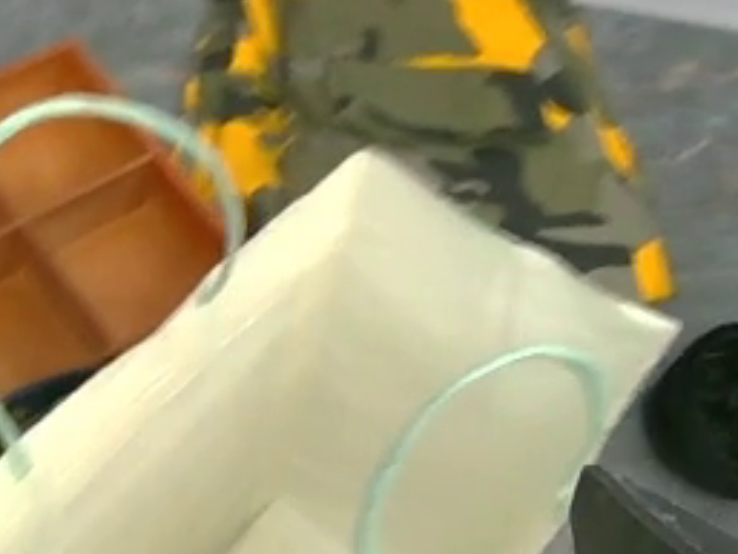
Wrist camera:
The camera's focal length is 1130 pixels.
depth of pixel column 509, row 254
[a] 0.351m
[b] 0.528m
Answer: a
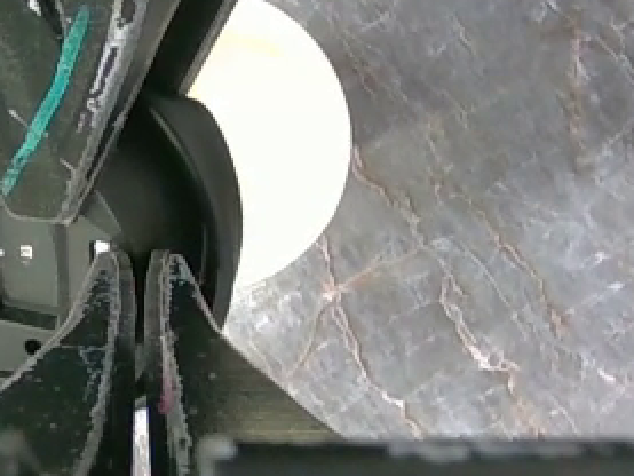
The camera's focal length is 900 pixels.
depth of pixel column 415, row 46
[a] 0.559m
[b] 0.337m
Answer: b
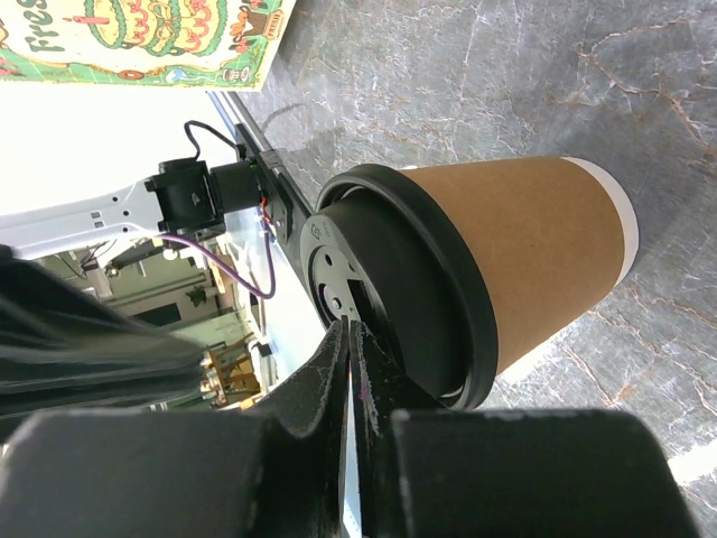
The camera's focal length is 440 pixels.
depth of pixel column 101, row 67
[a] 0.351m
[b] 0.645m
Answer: a
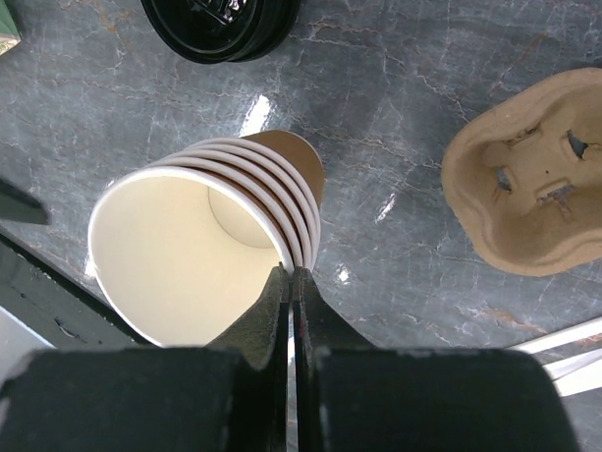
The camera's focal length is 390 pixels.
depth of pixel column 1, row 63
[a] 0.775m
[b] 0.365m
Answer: b
